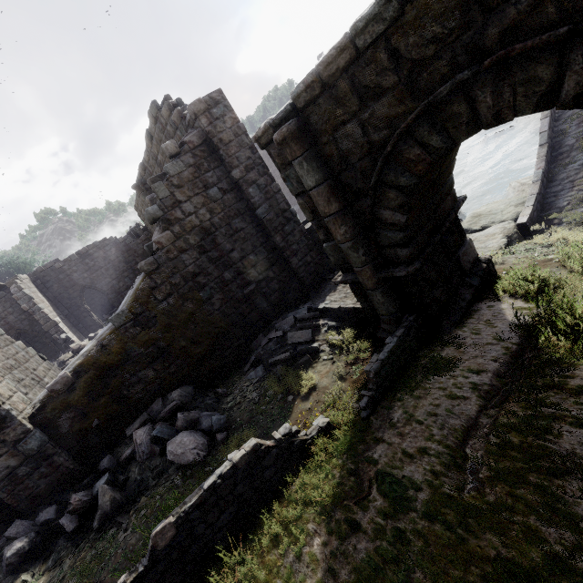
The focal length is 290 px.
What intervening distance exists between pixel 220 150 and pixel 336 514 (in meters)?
9.69

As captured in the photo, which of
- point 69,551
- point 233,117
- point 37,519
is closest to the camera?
point 69,551

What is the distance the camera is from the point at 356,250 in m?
6.08

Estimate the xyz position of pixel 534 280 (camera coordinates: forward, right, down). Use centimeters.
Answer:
(675, 562, -26)

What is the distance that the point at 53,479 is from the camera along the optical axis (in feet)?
23.3

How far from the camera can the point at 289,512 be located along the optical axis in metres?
4.10

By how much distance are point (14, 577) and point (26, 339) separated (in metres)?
31.7

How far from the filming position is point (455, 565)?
9.44 ft

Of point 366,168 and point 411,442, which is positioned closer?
point 411,442

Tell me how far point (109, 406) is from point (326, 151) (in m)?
8.39

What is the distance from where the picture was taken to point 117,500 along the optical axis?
20.4ft

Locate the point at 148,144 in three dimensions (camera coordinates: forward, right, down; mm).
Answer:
(13305, -6548, -6715)

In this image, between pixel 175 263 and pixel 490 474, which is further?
pixel 175 263

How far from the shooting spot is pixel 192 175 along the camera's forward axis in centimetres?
921

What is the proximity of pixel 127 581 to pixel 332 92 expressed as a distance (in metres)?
7.46

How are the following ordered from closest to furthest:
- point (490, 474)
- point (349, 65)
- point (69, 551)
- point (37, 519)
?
point (490, 474), point (349, 65), point (69, 551), point (37, 519)

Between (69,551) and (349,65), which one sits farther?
(69,551)

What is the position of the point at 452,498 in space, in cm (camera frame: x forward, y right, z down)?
(339, 187, 241)

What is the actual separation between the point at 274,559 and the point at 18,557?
5965 millimetres

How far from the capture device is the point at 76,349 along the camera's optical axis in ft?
56.8

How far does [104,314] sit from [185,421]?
29121 mm

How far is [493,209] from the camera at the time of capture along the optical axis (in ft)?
43.0

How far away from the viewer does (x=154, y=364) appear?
339 inches
